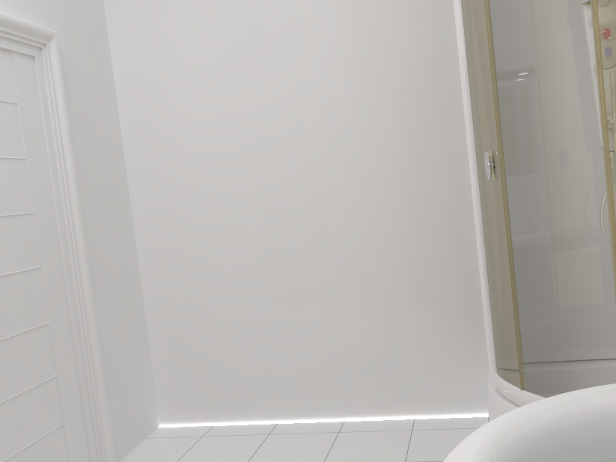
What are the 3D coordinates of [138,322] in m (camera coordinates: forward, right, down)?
(3.27, -0.83, 0.45)

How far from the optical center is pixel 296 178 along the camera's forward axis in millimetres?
3105

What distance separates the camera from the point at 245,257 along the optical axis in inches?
126

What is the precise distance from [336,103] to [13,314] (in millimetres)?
1604

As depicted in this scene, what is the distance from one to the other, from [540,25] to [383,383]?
1726 millimetres

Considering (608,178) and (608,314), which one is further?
(608,314)

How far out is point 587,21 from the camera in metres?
2.56

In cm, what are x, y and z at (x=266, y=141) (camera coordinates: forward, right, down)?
(312, -19, -42)

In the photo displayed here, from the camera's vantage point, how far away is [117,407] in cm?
301

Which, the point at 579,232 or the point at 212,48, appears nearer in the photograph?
the point at 579,232

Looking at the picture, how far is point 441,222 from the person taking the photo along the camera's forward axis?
9.72 feet

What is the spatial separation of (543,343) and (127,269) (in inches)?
77.0

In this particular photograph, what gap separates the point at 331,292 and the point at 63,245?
1.20 meters

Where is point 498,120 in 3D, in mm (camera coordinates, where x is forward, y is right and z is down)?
(2303, 663, -386)

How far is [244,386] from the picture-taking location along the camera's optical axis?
3.26 metres

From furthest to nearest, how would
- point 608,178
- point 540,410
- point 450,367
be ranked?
point 450,367
point 608,178
point 540,410

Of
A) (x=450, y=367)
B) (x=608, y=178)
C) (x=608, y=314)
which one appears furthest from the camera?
(x=450, y=367)

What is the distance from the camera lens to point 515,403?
2412 mm

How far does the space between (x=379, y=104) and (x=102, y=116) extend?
4.24ft

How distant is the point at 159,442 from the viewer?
3.16m

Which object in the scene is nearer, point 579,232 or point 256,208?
point 579,232

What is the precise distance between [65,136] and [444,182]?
163 centimetres

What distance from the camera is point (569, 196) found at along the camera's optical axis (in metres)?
2.80
